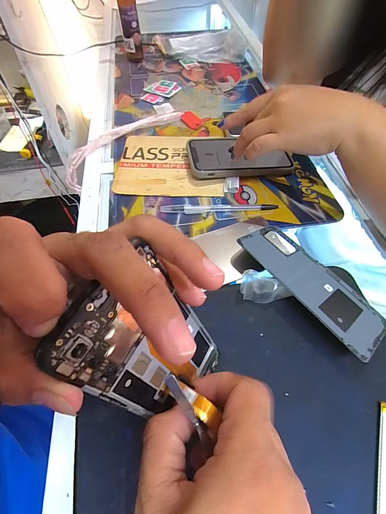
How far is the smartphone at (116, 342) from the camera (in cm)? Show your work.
Edge pixels: (41, 371), (168, 274)
Actual span parallel to the image plane ≈ 10.3 cm
Span in pixels = √((168 − 41)² + (371 − 274)²) = 160 px
Focal length ≈ 260 px
Distance from the camera = focal length × actual span / span in pixels = 260 × 10.3 / 160 = 16.7 cm
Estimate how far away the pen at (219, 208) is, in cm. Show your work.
Edge pixels: (160, 209), (277, 208)
Actual span parallel to the image plane ≈ 15.3 cm
Span in pixels = √((277 − 160)² + (209 − 208)²) = 117 px
Distance from the camera = focal length × actual span / span in pixels = 260 × 15.3 / 117 = 34.0 cm
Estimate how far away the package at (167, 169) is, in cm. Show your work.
Edge pixels: (113, 178), (223, 180)
Actual span parallel to the image plane ≈ 16.7 cm
Span in pixels = √((223 − 113)² + (180 − 178)²) = 110 px
Distance from the camera = focal length × actual span / span in pixels = 260 × 16.7 / 110 = 39.5 cm
